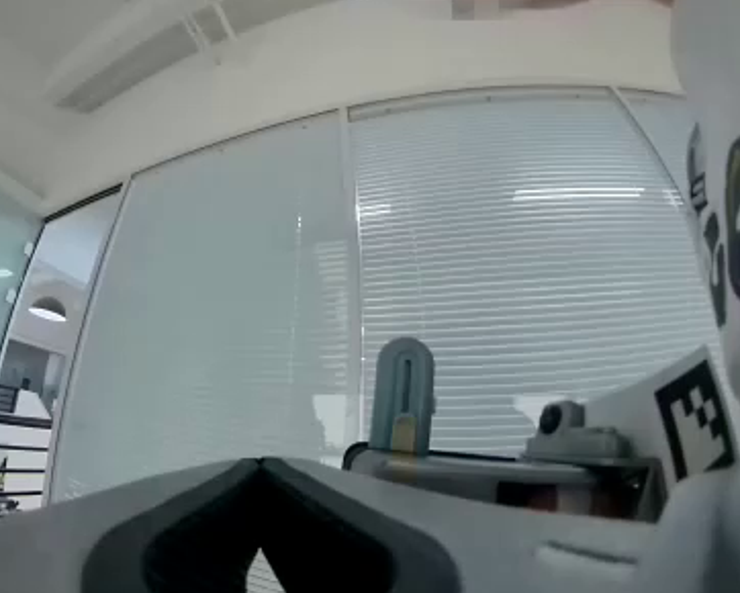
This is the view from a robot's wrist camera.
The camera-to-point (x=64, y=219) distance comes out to 1.334 m.
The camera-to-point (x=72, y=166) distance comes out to 1.448 m.
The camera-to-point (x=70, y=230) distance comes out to 1.398 m.
